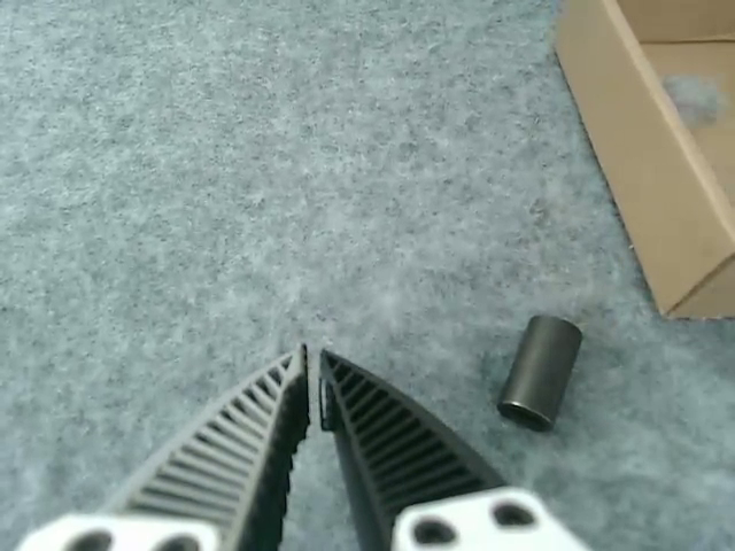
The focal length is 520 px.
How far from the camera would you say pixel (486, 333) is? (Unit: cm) 18.9 cm
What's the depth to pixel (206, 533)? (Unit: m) 0.069 m
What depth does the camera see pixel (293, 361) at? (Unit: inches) 4.6 in
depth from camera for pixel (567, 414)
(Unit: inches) 6.7 in
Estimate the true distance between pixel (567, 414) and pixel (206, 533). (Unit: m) 0.136 m
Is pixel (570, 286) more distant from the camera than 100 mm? yes
